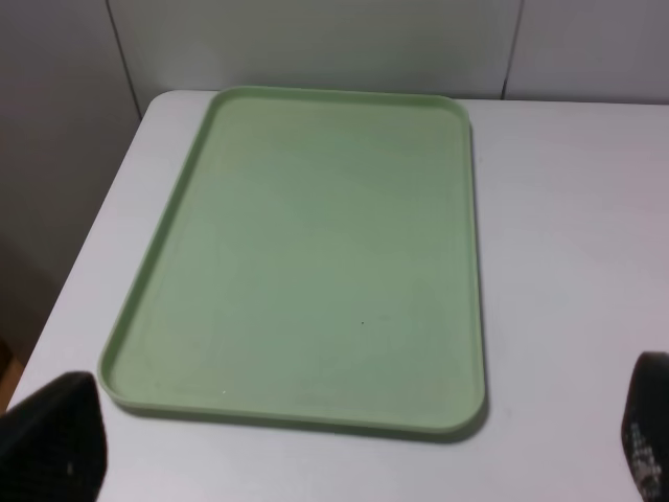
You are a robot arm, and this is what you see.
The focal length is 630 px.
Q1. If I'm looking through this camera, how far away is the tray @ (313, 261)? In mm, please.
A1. 523 millimetres.

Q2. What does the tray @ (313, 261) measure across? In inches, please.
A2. 10.6 inches.

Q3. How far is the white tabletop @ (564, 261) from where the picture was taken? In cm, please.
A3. 52.4 centimetres.

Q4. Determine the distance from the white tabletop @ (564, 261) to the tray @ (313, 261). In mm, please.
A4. 207 millimetres.

